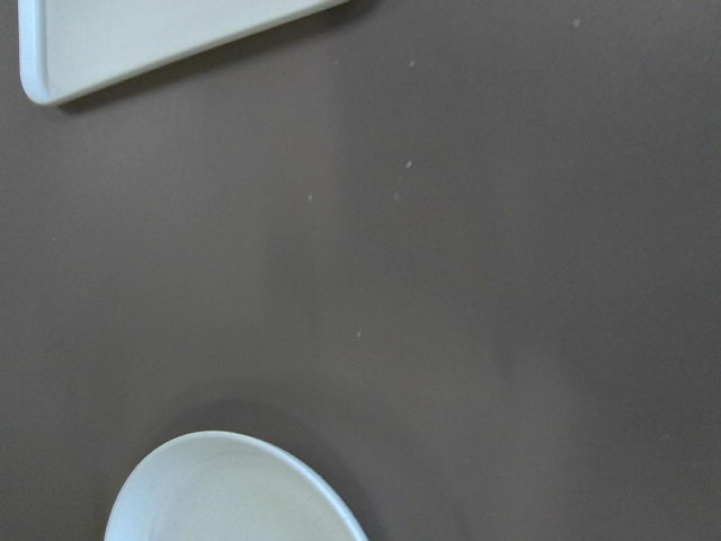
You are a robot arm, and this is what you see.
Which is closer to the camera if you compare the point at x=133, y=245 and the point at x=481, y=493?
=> the point at x=481, y=493
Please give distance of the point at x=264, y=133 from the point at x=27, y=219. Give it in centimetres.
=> 22.6 cm
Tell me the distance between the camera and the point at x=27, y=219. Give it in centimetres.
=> 40.1 cm
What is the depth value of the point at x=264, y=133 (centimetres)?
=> 30.7 cm
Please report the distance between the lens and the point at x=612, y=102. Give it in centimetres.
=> 22.8 cm
